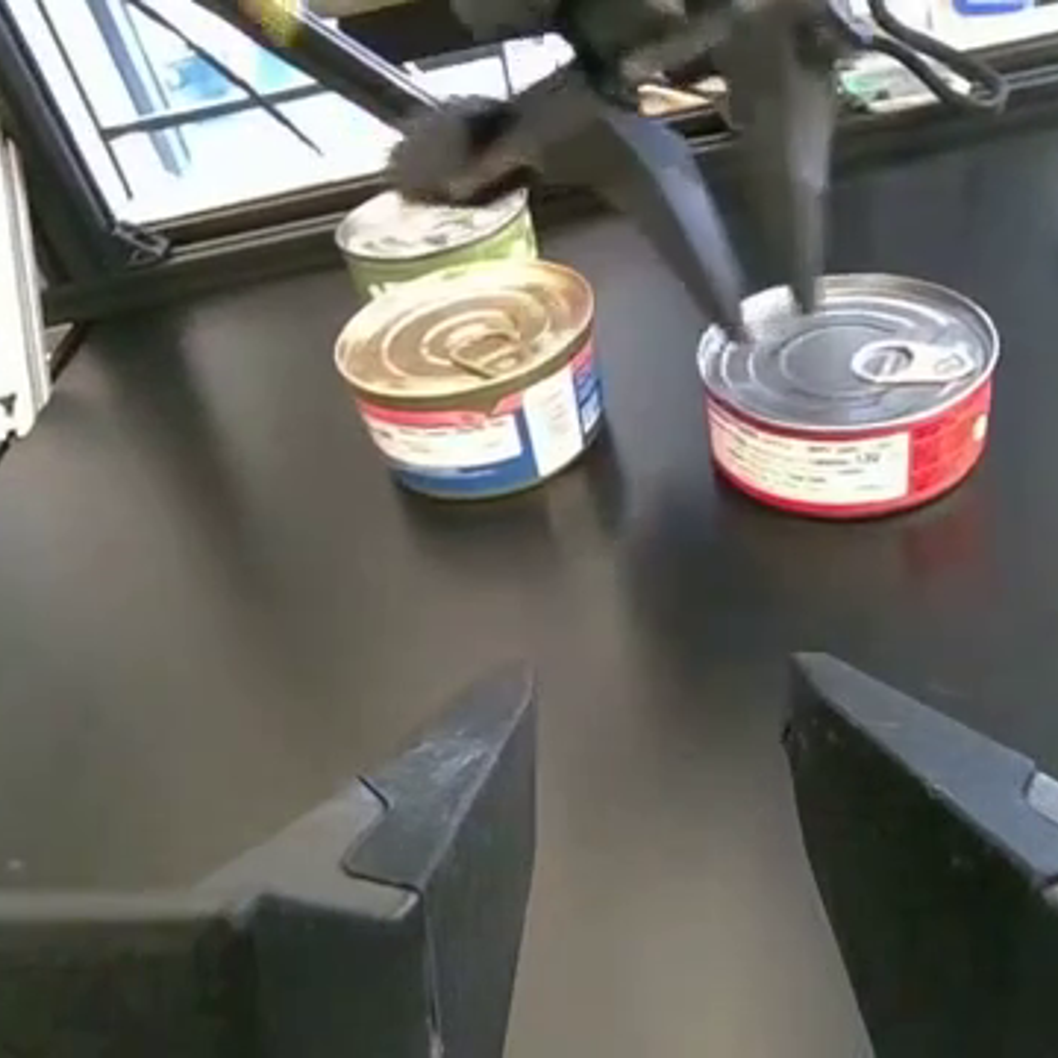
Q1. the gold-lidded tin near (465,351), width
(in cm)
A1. About 7.5 centimetres

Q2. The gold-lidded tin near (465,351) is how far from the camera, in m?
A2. About 0.300 metres

